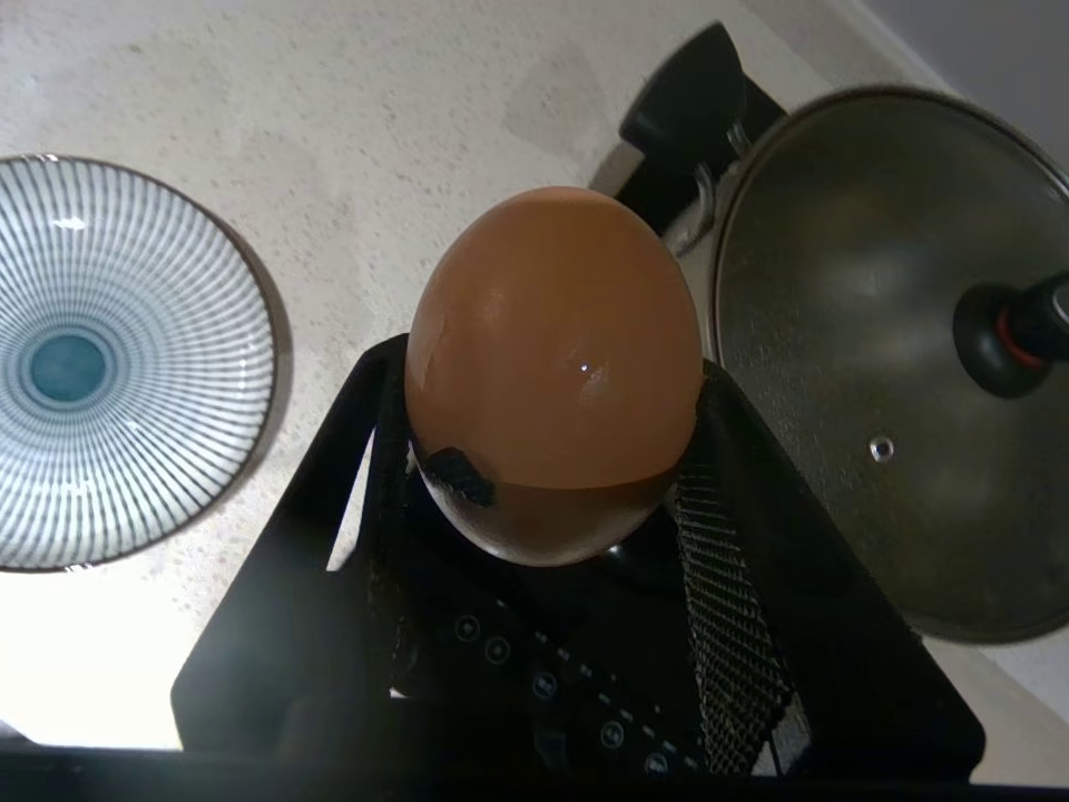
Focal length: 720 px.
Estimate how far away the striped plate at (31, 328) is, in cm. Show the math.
Physical size ≈ 17.1 cm
Endpoints: (12, 158), (60, 567)
Size in the image = sqrt((60 - 12)^2 + (567 - 158)^2) = 412 px
Depth = focal length * physical size / size in the image = 720 * 17.1 / 412 = 29.9 cm
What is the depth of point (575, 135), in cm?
39.9
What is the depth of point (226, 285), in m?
0.32
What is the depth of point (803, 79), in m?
0.45
